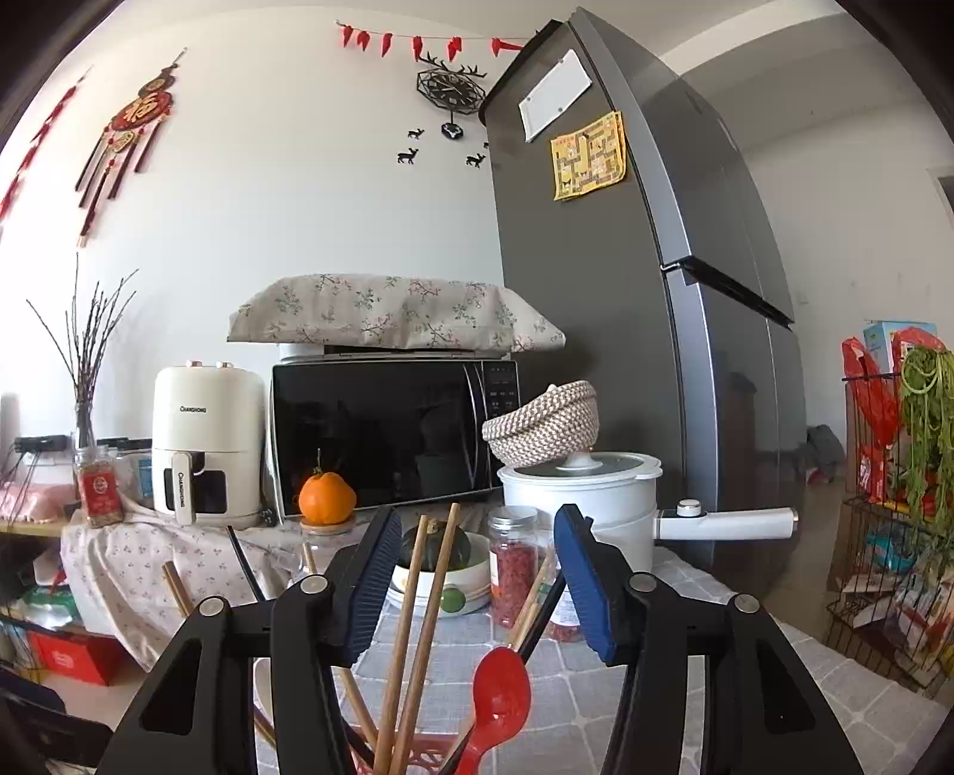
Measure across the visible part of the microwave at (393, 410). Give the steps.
Real span ~ 24.3 cm
Endpoints: (389, 358), (401, 503)
Span in the image = sqrt((401 - 389)**2 + (503 - 358)**2) = 145 px
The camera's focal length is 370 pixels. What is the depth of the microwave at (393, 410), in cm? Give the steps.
Distance from the camera = focal length * real span / span in the image = 370 * 24.3 / 145 = 62.0 cm
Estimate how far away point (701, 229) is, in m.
0.539
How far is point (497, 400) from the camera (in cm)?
67.1
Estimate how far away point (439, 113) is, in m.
1.002
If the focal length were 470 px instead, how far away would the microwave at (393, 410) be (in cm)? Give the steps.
Distance from the camera = focal length * real span / span in the image = 470 * 24.3 / 145 = 78.8 cm
